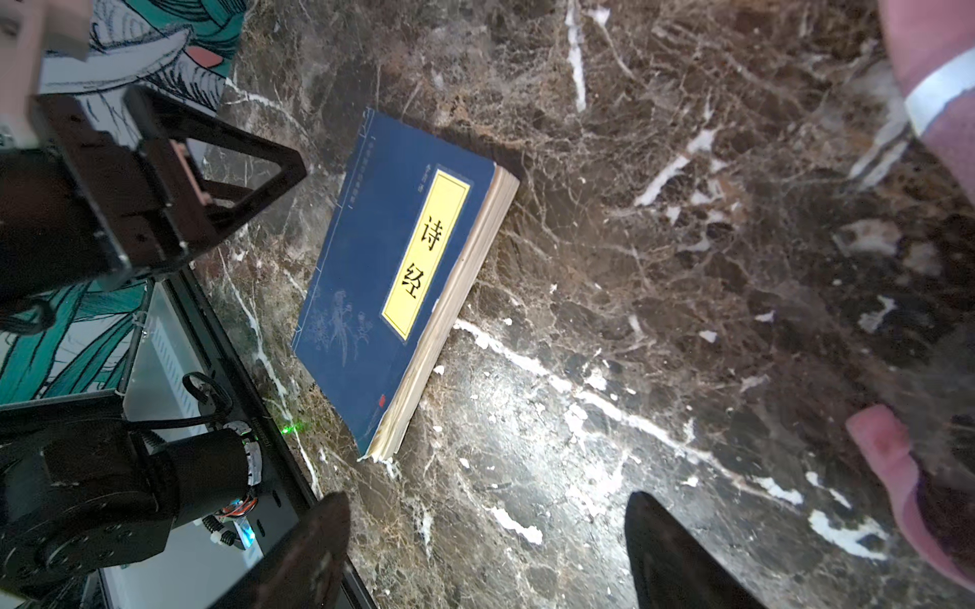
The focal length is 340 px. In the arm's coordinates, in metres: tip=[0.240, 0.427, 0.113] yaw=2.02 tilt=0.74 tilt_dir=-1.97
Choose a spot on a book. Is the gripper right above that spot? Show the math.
Book: at (390, 274)
Spot straight below the gripper: (575, 430)
Error right in the image ≈ -0.111 m
Error up in the image ≈ 0.082 m
Image right, in the arm's axes = (cos(yaw), sin(yaw)) = (cos(2.02), sin(2.02)) = (-0.434, 0.901)
Image up, in the arm's axes = (-sin(yaw), cos(yaw)) = (-0.901, -0.434)
Move = error right * image right + error up * image up = -0.111 * (-0.434, 0.901) + 0.082 * (-0.901, -0.434) = (-0.026, -0.136) m
Goal = tip + move = (0.240, 0.427) + (-0.026, -0.136) = (0.214, 0.291) m
Distance to move = sqrt((-0.026)^2 + (-0.136)^2) = 0.138 m
Lined up (within 0.02 m)? 0.138 >= 0.02, so no
